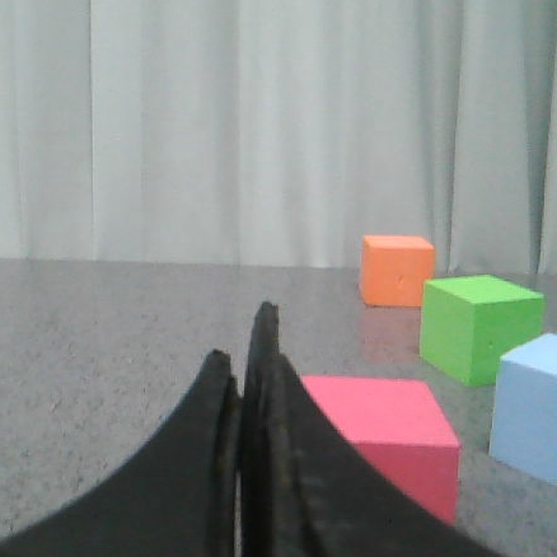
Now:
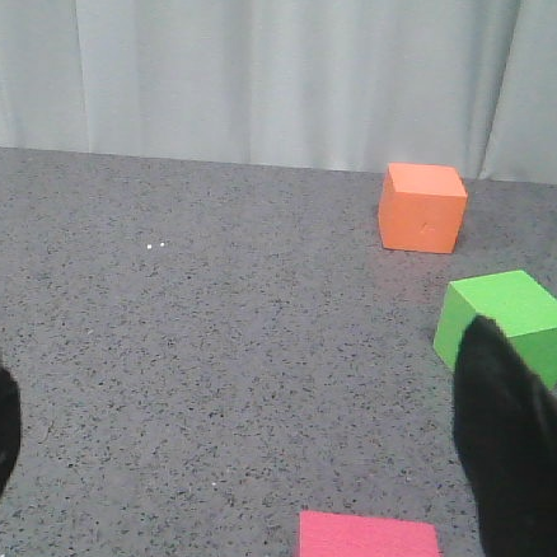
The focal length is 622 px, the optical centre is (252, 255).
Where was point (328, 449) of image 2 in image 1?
hidden
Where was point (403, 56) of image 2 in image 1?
[367, 162]
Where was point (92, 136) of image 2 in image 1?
[97, 244]
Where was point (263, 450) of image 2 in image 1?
hidden
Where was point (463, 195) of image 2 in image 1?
[431, 247]
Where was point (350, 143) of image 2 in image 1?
[329, 241]
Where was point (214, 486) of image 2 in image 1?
hidden
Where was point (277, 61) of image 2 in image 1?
[262, 172]
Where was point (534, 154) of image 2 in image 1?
[493, 244]
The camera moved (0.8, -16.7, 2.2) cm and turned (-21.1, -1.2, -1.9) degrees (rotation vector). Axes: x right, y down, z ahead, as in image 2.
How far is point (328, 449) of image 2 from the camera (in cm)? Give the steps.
Same point in image 1: hidden, so can't triangulate
Depth ≈ 38.5 cm
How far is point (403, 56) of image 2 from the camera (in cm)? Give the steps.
Same point in image 1: (367, 162)
Lens distortion: small
Without the rotation = (367, 162) rotated by (21.1, 1.2, 1.9) degrees = (405, -94)
Disparity in y = -94 - 56 = -150 px
Pixels from centre = -94 - 255 = -349 px
Depth = (focal length · move down - pixels from centre · move ahead) / disparity = (622 · (-16.7) - (-349) · 2.2) / (-150) = (-10387.4 - (-767.8)) / (-150) = -9619.6 / (-150) = 64.1 cm
